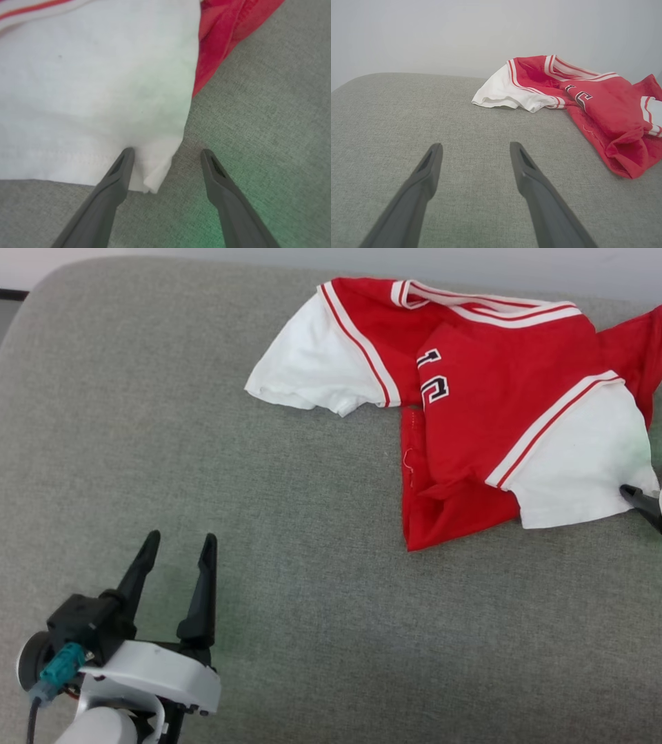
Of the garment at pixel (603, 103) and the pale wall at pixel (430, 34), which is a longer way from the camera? pale wall
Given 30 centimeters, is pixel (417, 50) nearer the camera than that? no
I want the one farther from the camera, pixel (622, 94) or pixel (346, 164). pixel (622, 94)
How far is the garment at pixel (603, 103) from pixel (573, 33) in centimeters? 35.0
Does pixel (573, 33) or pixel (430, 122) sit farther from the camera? pixel (573, 33)
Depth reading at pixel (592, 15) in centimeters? 50.5
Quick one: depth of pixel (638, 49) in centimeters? 56.7
